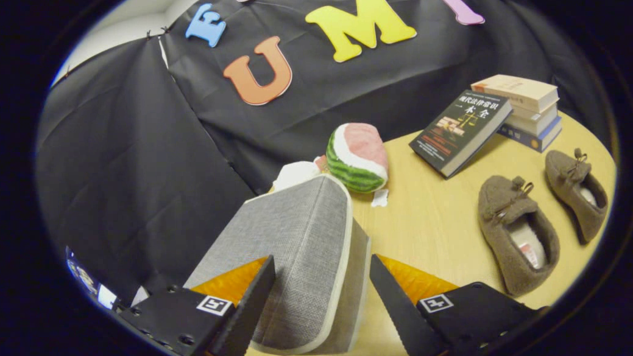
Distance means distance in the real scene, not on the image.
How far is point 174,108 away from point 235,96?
0.381 meters

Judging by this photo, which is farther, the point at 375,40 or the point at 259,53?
the point at 259,53

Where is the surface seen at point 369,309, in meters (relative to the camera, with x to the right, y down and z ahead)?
(0.073, 0.223, 0.216)

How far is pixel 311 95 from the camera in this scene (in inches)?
28.39

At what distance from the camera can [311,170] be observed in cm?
53.7

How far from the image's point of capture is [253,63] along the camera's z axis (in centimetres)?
69.5

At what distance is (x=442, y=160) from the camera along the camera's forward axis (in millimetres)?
365

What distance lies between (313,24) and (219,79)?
1.800 feet

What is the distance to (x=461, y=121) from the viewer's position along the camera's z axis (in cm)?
36.4

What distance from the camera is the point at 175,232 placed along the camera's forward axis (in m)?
0.744

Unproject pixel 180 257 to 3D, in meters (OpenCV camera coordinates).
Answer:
(-0.698, 0.469, 0.735)

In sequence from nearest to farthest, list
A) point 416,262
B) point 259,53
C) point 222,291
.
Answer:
point 222,291
point 416,262
point 259,53

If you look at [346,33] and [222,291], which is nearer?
[222,291]

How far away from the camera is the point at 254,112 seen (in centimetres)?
83.0

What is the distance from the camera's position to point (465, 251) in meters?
0.208

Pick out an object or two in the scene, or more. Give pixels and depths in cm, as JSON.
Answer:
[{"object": "wooden table", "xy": [432, 221], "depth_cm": 30.0}, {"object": "plush watermelon", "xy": [357, 157], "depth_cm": 41.7}, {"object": "dark book", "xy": [460, 130], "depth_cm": 35.6}]

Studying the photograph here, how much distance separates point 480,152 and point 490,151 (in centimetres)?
2.8

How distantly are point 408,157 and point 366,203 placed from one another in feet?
0.715
